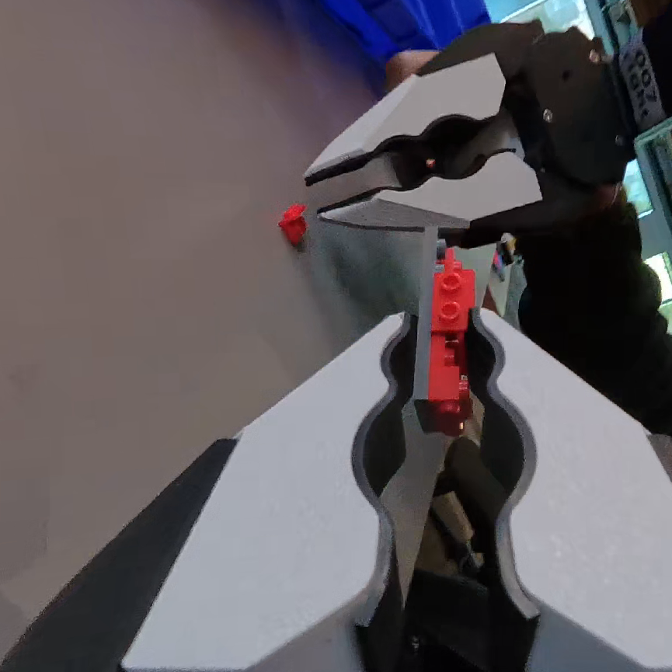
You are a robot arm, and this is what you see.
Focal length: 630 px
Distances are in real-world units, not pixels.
[request] Find the distance between the spot at (363, 558) and the spot at (494, 259). Answer in a sentence.
[reply] distance from the spot at (363, 558) to the spot at (494, 259) is roughly 24.7 in
[request] What is the distance between the camera and the spot at (204, 595)? Answer in a sentence.
[reply] The photo places the spot at (204, 595) at a depth of 2.9 in.
[request] Can you estimate how far the spot at (203, 379) is from the spot at (361, 10)? Reply in plain English.
[reply] Straight-line distance, the spot at (361, 10) to the spot at (203, 379): 15.0 in.
[request] Along the viewing direction, how far away is the spot at (494, 259)? Answer in a sentence.
[reply] The distance from the camera to the spot at (494, 259) is 26.3 in.
[request] From where this photo was taken, how far away is the spot at (203, 379)? Answer in a sentence.
[reply] The photo places the spot at (203, 379) at a depth of 7.1 in.
